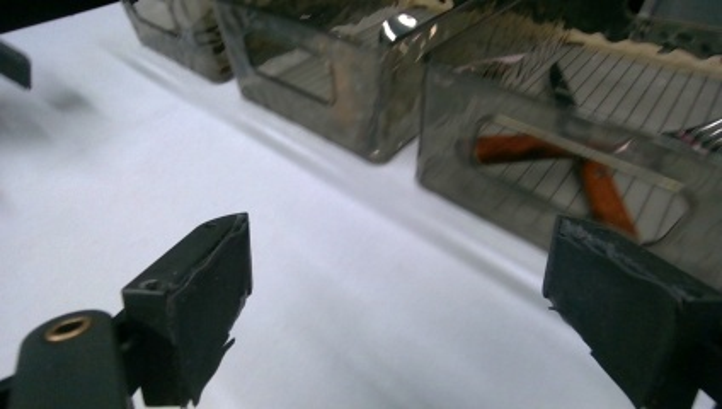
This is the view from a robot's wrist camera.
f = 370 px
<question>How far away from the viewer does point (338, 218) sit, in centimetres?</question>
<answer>20.4 centimetres.</answer>
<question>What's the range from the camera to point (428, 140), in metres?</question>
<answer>0.194 metres.</answer>
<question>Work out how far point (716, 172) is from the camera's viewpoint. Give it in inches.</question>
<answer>4.5 inches.</answer>
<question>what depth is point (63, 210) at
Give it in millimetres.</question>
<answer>221 millimetres.</answer>
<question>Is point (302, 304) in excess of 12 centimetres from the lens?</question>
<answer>Yes.</answer>
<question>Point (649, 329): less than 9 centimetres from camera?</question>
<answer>Yes.</answer>
